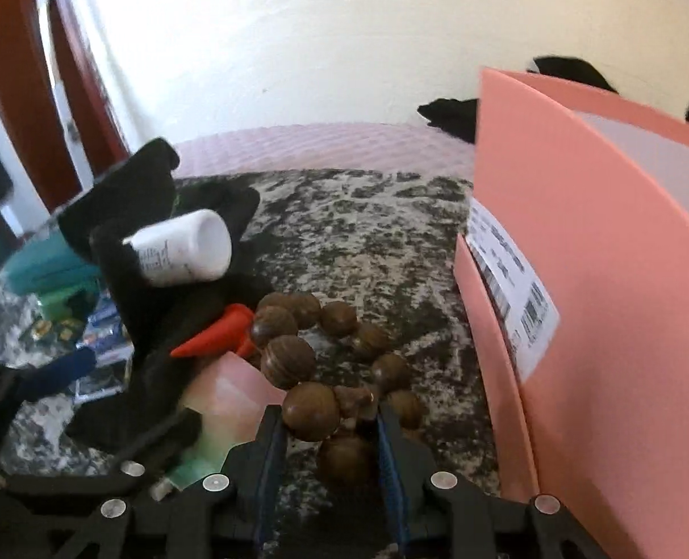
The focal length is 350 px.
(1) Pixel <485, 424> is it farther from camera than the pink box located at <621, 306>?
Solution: Yes
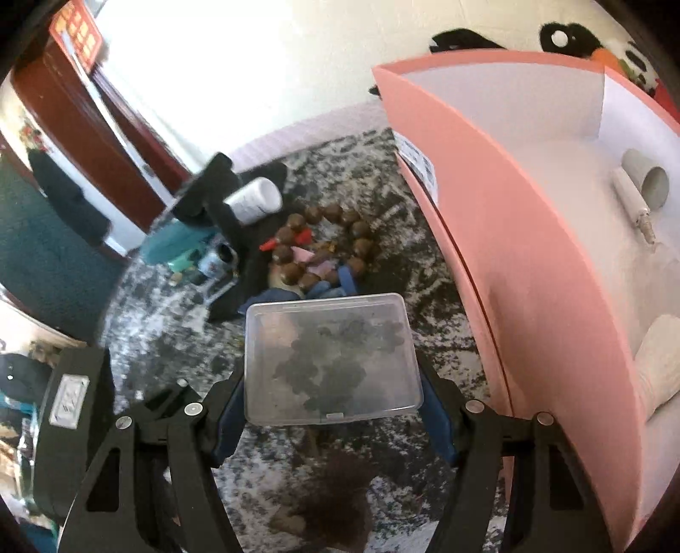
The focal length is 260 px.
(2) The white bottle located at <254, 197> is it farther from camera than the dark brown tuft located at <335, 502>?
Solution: Yes
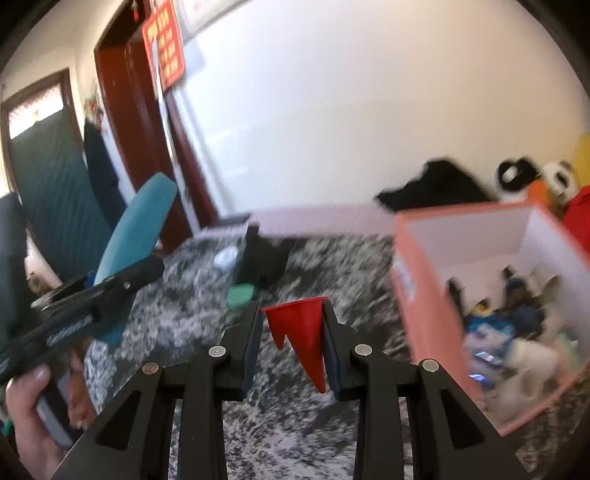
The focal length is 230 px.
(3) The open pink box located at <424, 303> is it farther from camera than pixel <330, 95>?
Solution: No
